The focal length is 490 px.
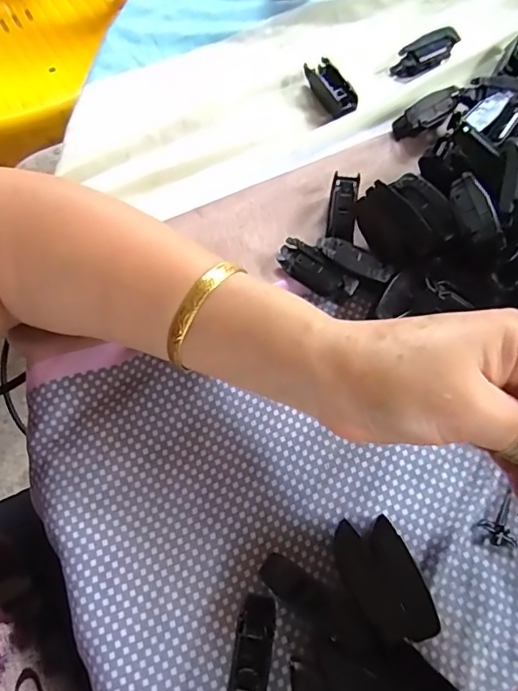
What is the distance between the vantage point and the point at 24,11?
113.8cm

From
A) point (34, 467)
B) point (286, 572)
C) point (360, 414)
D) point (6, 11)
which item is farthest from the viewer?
point (6, 11)

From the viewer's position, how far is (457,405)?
170mm

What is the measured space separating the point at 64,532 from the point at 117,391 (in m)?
0.08

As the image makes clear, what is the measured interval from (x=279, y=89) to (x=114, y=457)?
0.923 ft

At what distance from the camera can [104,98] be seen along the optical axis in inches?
14.20

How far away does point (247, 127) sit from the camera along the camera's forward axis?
13.72 inches

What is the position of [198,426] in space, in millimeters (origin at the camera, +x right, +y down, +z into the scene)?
(-33, 46, 263)

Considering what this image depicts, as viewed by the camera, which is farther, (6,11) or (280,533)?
(6,11)

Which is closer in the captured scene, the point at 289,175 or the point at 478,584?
the point at 478,584

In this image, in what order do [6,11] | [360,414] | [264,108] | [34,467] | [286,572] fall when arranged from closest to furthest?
[360,414], [286,572], [34,467], [264,108], [6,11]

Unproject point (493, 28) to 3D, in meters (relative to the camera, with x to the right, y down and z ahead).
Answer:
(0.177, -0.238, 0.408)

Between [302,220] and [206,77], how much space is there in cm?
13.8

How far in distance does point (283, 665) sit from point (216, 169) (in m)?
0.29

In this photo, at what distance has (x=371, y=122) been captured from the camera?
0.35m

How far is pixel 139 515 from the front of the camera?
0.793 ft

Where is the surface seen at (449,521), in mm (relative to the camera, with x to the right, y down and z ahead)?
(97, 92, 246)

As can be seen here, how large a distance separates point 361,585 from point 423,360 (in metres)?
0.12

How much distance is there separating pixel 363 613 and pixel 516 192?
0.23 metres

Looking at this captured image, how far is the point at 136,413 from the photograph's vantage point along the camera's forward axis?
0.26 m

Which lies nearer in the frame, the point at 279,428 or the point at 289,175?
the point at 279,428

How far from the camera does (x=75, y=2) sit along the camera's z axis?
114.0cm

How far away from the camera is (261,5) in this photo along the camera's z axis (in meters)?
0.41
